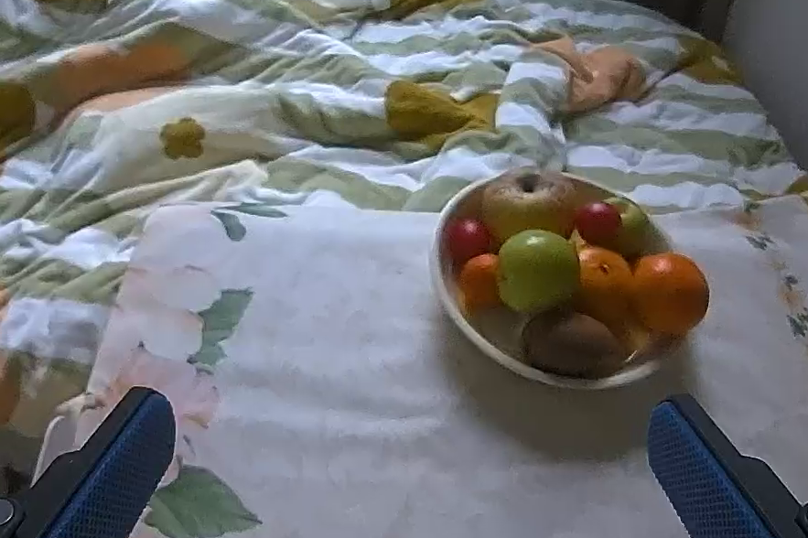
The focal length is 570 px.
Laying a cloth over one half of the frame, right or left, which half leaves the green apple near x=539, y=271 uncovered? left
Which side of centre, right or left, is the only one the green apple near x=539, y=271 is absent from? left
